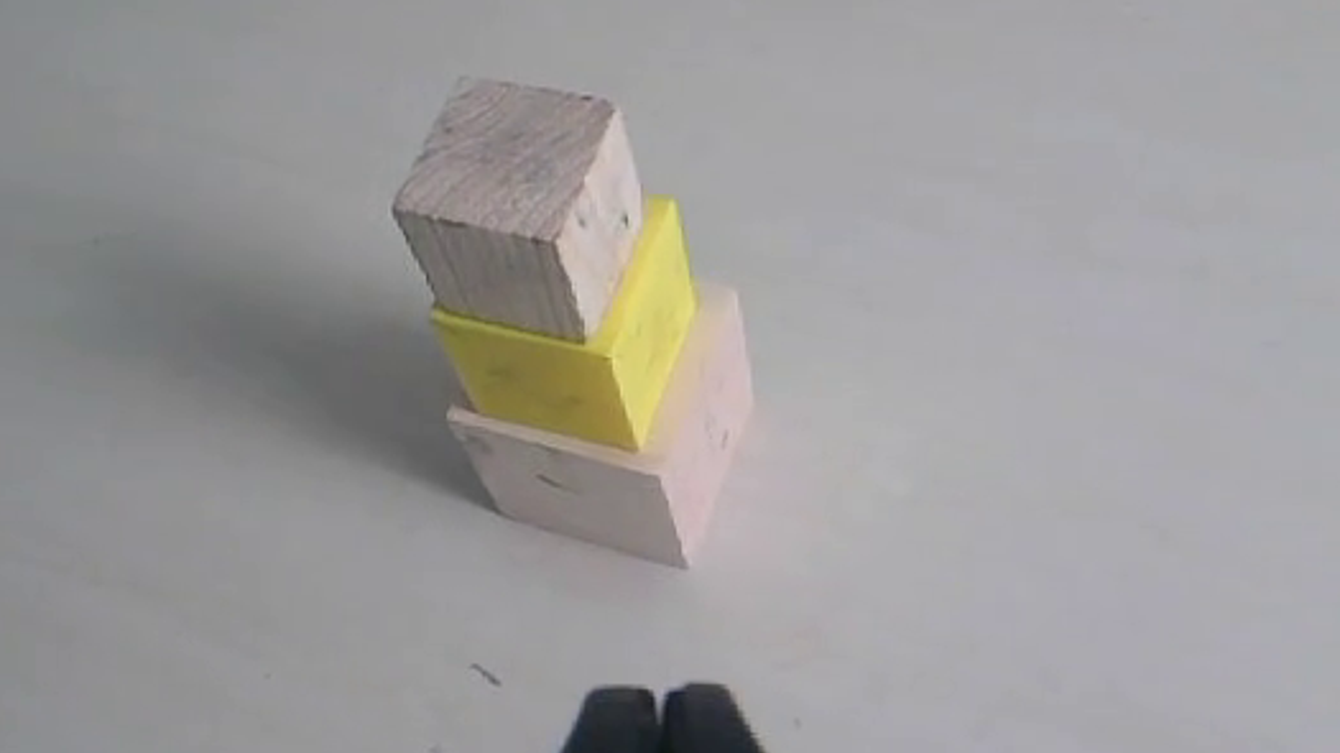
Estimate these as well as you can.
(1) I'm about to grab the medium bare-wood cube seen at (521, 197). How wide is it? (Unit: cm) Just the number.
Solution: 6.8
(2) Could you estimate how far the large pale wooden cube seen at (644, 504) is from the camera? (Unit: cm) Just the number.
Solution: 43.3
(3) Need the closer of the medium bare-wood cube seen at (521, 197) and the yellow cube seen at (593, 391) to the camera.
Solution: medium bare-wood cube
